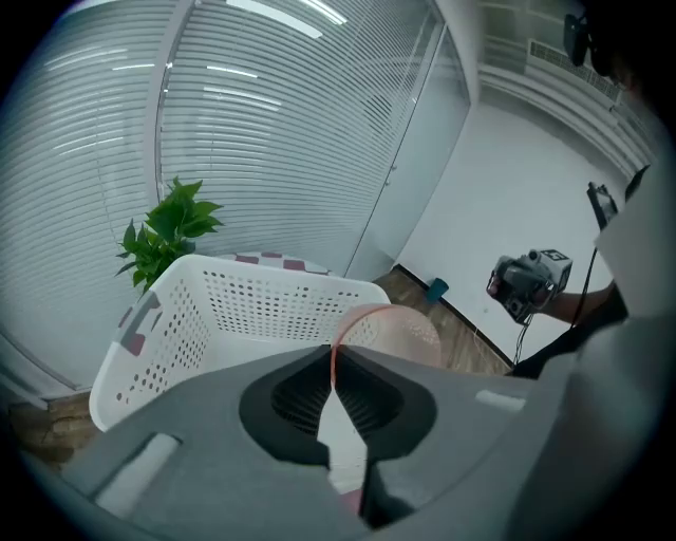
**How far away does the white basket at pixel (x=242, y=308) sit from the point where this was shot, in inches?**
About 10.9 inches.

**Is point (x=362, y=224) in front of point (x=303, y=282), as seen from the camera? Write 1 for yes and 0 for no.**
0

**From this vantage point, how far off is point (x=463, y=153), in inches?**
About 51.0 inches.

**Is point (x=282, y=278) or is point (x=352, y=219) the farther one from the camera?**
Point (x=352, y=219).

**Need depth of point (x=476, y=333) from the camera. (Unit: inches)**
About 68.1 inches.

**How far does the white basket at pixel (x=242, y=308) sit from point (x=311, y=131), in inches?**
About 24.1 inches.

